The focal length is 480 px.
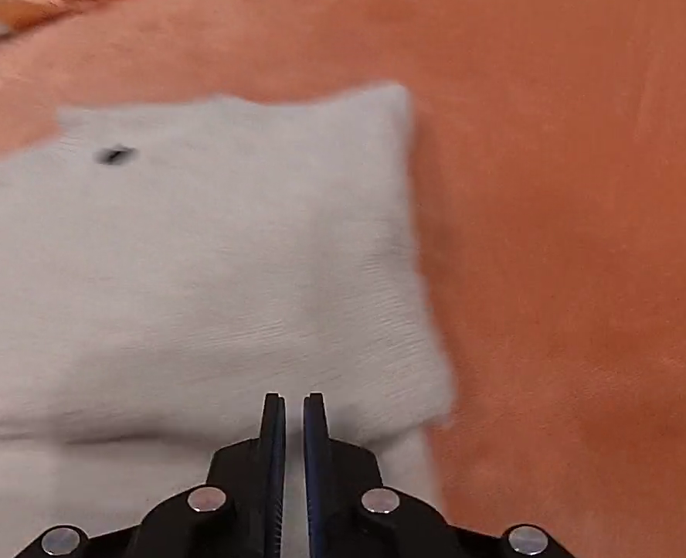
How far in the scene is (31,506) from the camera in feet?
0.388

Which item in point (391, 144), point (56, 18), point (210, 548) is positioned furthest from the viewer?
point (56, 18)

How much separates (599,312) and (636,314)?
16 millimetres

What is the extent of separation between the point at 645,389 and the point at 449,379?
7.1 centimetres

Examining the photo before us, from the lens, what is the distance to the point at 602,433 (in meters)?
0.129

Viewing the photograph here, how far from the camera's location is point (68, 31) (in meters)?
0.497

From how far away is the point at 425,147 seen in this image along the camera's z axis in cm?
22.6

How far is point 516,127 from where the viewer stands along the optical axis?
0.231 m

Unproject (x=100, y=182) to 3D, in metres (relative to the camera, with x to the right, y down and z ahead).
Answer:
(-0.125, -0.051, 0.222)

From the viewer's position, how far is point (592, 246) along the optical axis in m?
0.176

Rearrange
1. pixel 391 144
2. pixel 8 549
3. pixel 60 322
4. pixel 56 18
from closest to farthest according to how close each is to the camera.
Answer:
1. pixel 8 549
2. pixel 60 322
3. pixel 391 144
4. pixel 56 18

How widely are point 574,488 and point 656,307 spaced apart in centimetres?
8.0

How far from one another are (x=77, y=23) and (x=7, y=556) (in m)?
0.659

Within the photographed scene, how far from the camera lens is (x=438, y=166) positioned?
216 millimetres

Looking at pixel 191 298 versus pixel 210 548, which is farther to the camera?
pixel 191 298

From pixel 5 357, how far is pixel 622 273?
25.2 centimetres

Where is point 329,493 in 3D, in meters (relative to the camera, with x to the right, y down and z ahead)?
(-0.002, 0.041, 0.085)

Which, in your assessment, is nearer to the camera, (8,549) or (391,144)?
(8,549)

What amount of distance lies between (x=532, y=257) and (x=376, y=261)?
6.2 cm

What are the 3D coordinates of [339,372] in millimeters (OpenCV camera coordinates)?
(-1, 28, 142)

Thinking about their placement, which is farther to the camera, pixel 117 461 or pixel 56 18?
pixel 56 18

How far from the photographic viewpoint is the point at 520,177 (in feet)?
0.676

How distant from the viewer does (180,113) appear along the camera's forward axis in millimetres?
246
